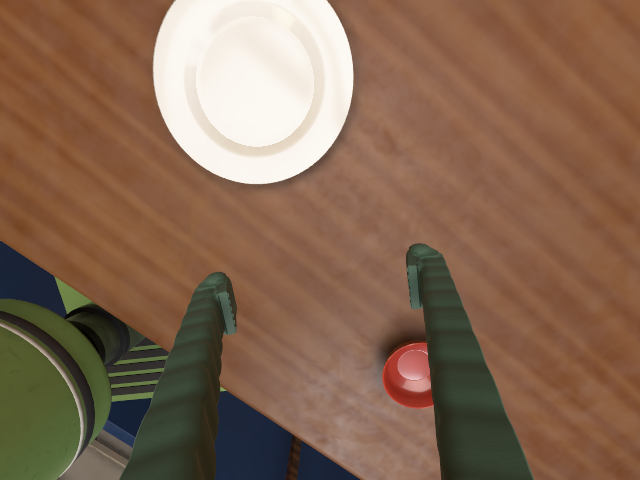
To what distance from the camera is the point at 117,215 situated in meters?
0.450

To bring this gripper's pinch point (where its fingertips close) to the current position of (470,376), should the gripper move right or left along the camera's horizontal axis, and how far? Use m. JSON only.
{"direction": "right", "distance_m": 0.046}

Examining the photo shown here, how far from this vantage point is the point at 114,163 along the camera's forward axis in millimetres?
433

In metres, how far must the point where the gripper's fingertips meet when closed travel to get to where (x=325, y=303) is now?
0.244

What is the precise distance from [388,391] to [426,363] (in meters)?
0.080

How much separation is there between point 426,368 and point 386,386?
78 millimetres

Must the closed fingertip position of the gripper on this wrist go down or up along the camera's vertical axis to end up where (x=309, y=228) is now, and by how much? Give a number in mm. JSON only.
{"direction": "up", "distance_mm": 52}

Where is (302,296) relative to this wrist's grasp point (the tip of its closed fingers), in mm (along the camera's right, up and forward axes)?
(-29, -61, 233)

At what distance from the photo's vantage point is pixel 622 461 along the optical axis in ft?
1.643

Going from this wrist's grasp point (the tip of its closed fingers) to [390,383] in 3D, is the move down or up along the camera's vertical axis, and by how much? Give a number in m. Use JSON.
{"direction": "down", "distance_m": 0.209}

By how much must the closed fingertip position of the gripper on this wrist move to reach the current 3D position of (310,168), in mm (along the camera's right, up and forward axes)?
(-14, 143, 190)

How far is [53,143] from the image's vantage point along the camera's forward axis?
43.1cm

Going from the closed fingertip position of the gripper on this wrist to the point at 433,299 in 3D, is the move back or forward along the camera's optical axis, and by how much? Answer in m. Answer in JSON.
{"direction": "back", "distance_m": 0.093}

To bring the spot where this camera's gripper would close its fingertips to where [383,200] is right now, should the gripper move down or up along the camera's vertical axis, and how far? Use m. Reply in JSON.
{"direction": "up", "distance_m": 0.095}

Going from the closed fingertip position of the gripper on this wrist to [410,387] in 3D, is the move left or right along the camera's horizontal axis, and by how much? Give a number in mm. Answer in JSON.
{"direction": "right", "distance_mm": 156}

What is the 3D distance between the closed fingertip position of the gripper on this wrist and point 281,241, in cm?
22.6

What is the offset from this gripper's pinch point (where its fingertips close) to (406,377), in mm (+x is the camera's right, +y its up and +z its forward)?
(149, -203, 247)

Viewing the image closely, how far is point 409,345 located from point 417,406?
0.374 feet

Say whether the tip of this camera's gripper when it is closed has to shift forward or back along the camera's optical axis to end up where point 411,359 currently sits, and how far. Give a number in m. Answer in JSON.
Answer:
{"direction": "forward", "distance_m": 0.239}

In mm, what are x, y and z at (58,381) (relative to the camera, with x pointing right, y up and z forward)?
(-408, -221, 433)
